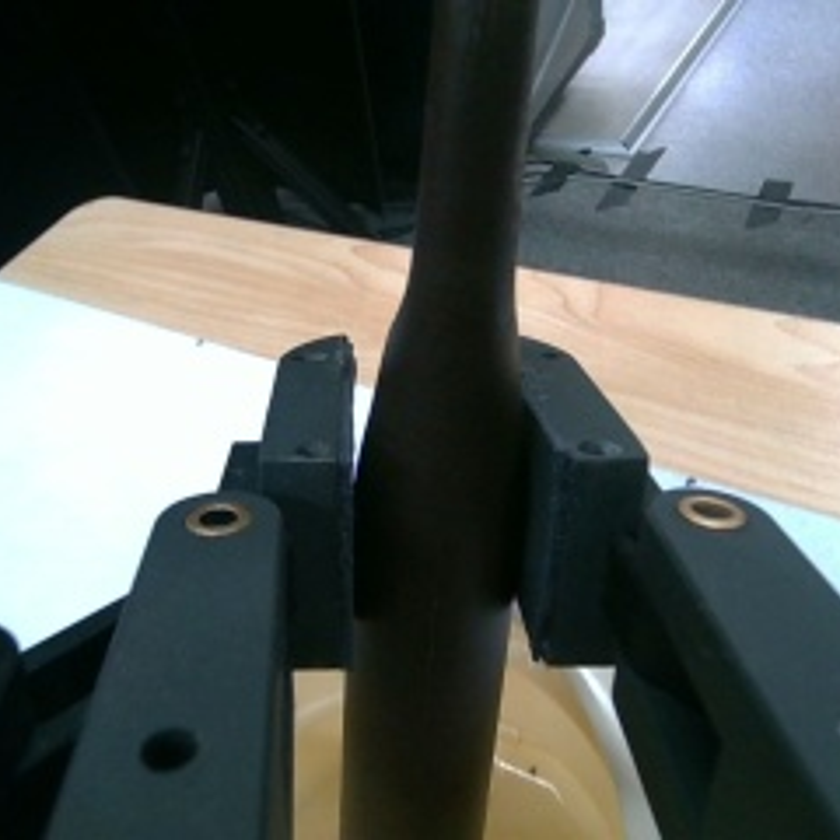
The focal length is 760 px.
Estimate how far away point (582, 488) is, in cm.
7.9
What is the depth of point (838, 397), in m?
0.26
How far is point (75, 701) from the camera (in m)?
0.07
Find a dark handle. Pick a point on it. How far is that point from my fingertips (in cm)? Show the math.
Where the fingertips would meet: at (426, 478), depth ≈ 11.2 cm
Dark handle: at (449, 435), depth ≈ 8.5 cm
Forward = object depth - fingertip depth = 8.5 - 11.2 = -2.7 cm
Right of the fingertips ≈ 0.1 cm
Down from the fingertips ≈ -0.7 cm
Distance = sqrt(forward^2 + right^2 + down^2) = sqrt((-2.7)^2 + 0.1^2 + (-0.7)^2) = 2.8 cm
